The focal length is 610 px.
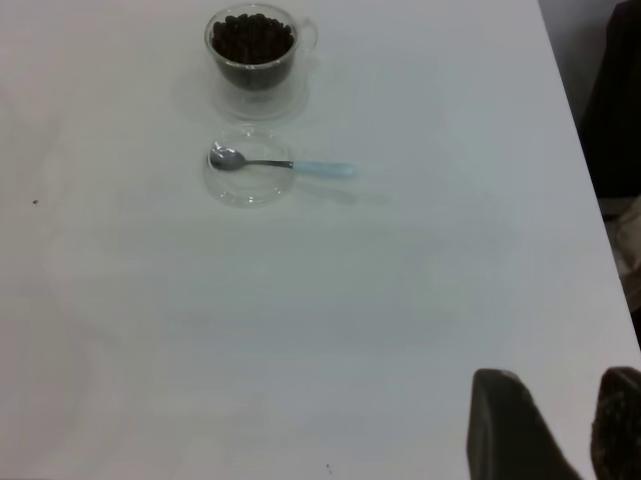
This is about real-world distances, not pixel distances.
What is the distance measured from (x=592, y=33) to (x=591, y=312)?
61.5 cm

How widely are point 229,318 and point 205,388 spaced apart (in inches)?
2.36

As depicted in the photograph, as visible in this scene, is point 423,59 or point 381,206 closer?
point 381,206

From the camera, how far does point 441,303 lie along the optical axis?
507 millimetres

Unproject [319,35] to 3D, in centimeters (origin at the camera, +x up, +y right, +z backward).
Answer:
(23.1, 0.5, -67.1)

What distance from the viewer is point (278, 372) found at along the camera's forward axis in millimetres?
475

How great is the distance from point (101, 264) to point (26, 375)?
10.5 cm

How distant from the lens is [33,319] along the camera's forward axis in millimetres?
496

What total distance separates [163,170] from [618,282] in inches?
16.34

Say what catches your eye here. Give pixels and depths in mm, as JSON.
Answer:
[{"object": "coffee cup", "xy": [252, 48], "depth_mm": 567}]

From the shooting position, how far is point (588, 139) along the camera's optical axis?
1049mm

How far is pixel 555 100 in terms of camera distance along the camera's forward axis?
625 millimetres

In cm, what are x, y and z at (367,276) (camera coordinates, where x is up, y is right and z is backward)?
(-2.6, 4.4, -52.0)

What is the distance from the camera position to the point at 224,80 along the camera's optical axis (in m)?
0.605

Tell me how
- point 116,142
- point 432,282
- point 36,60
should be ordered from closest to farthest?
point 432,282 → point 116,142 → point 36,60

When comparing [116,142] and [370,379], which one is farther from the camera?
[116,142]

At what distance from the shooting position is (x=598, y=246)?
53.7 centimetres

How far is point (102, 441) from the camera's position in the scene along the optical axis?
1.467 ft
